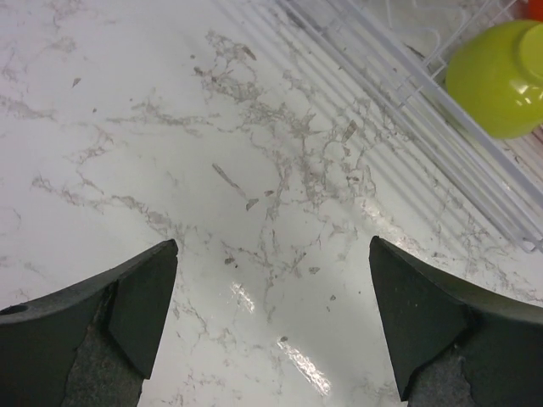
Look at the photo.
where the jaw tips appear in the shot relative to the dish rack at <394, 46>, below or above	below
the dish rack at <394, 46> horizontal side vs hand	right
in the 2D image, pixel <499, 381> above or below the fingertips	below
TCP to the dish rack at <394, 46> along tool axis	28.3 centimeters
